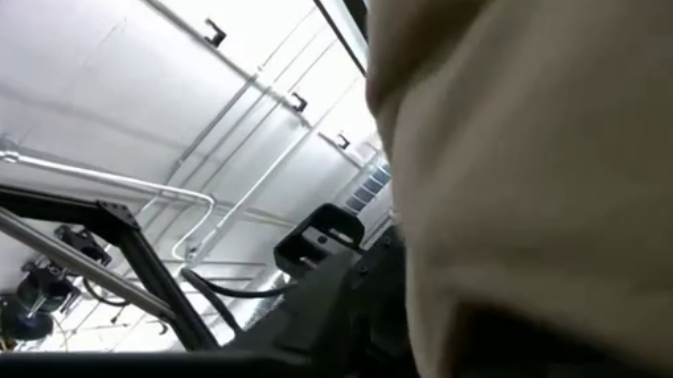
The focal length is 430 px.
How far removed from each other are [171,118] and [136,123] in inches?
7.80

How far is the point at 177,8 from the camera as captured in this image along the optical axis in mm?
2046

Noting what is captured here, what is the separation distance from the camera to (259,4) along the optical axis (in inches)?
92.74

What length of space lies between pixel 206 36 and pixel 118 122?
0.64m

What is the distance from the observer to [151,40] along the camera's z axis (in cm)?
205.4

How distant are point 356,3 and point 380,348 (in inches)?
60.78

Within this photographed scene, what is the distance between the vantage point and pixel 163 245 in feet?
10.26

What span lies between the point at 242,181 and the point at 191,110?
909 millimetres

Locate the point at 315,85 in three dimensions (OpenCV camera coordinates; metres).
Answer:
(-0.152, -0.758, 3.139)

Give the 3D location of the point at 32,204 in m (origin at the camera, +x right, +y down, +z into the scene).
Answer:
(-0.447, 0.022, 0.639)

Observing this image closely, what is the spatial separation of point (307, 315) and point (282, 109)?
10.121 ft

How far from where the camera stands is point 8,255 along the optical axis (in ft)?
7.63

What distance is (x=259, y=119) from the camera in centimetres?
298.7

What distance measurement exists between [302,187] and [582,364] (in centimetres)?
390.8

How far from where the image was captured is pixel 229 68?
2502mm

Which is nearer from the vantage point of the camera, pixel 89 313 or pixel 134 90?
pixel 134 90

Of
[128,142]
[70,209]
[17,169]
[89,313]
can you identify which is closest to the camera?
[70,209]

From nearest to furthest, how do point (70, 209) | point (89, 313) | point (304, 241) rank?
1. point (304, 241)
2. point (70, 209)
3. point (89, 313)

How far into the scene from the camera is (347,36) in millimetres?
1679

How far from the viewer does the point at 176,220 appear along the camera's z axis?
307.2cm

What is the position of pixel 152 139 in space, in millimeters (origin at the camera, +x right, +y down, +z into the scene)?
(-1041, -281, 2456)

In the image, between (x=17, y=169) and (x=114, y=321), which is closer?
(x=17, y=169)
